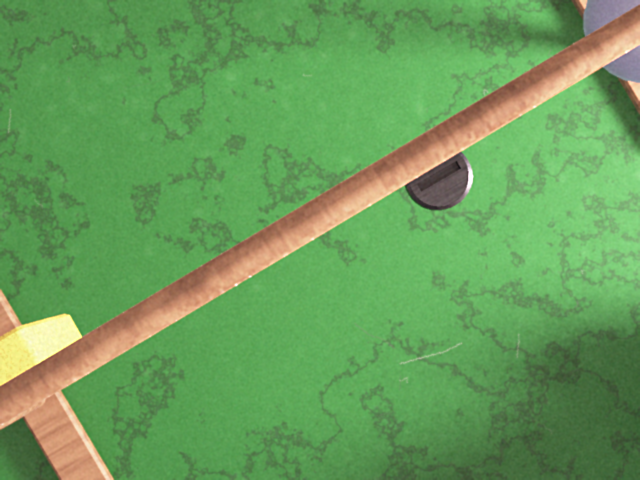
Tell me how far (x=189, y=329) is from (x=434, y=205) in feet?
1.117

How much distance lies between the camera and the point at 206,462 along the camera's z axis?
0.850m

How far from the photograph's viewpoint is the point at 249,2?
33.54 inches

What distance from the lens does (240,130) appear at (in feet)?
2.793

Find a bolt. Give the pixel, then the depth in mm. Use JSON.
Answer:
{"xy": [442, 184], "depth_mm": 551}

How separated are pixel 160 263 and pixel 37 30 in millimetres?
183

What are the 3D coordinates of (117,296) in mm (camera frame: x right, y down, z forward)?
(-141, 39, 851)

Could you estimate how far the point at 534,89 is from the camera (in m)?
0.510

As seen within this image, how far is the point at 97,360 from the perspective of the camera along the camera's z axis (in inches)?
20.11

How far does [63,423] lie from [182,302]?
363 mm

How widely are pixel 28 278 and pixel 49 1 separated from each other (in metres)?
0.193

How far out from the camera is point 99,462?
0.840 meters

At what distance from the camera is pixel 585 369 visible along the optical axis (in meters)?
0.850

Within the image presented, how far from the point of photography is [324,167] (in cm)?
85.1

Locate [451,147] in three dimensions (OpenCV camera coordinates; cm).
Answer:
(5.5, -3.9, 51.1)

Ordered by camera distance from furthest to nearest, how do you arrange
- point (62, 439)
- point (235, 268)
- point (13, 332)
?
point (62, 439), point (13, 332), point (235, 268)

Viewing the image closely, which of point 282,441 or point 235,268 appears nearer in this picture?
point 235,268
